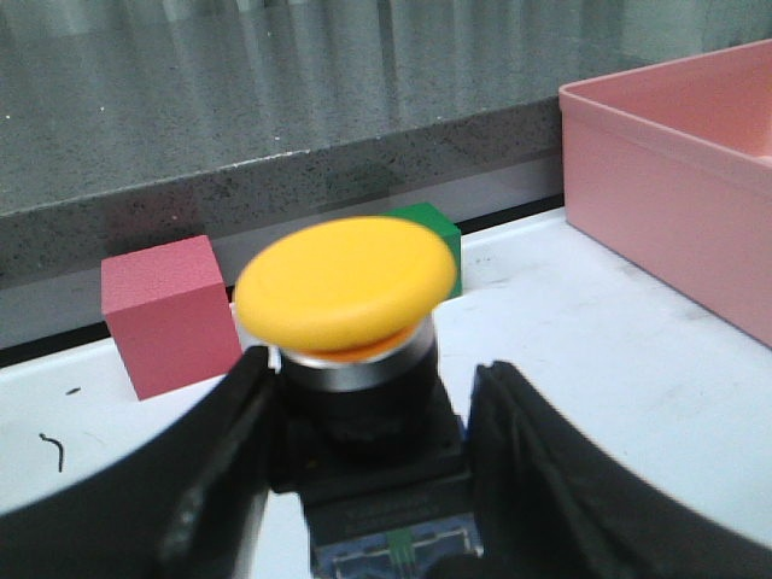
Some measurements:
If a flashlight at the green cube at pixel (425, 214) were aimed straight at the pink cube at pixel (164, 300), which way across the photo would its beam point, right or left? left
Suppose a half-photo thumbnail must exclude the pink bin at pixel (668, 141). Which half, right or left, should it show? left
